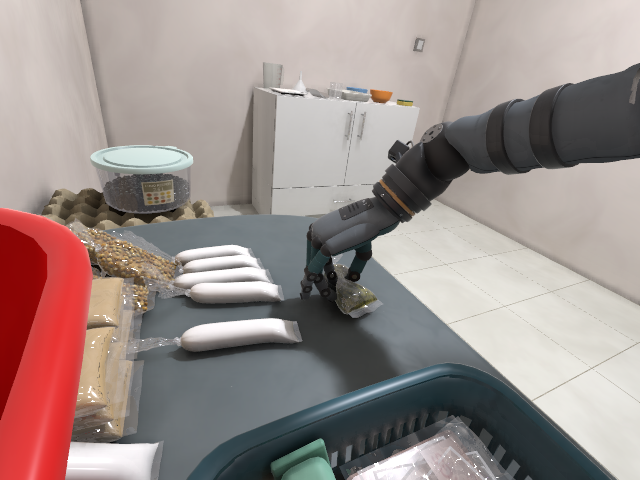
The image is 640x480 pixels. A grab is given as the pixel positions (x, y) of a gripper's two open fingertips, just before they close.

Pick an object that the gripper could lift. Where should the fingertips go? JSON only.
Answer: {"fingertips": [[216, 322], [228, 363]]}

